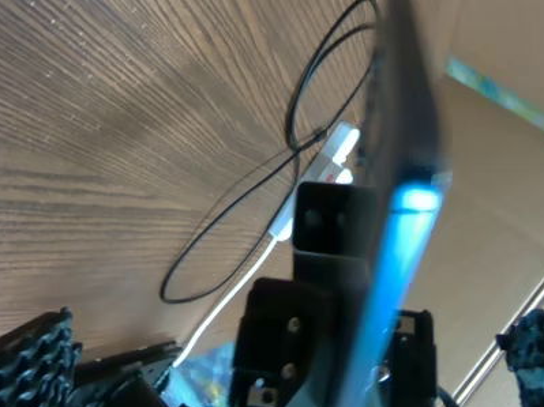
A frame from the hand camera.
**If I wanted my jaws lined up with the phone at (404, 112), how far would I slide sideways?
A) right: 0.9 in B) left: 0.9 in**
A) right: 0.9 in

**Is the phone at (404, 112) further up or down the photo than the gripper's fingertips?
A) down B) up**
B) up

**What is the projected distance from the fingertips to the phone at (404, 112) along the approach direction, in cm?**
0.9 cm.

